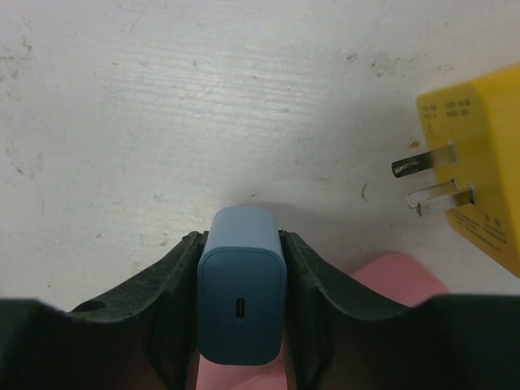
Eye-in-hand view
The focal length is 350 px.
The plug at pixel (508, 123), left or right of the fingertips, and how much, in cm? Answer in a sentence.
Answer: To line the gripper up with the plug at pixel (508, 123), it needs to move 7 centimeters to the right.
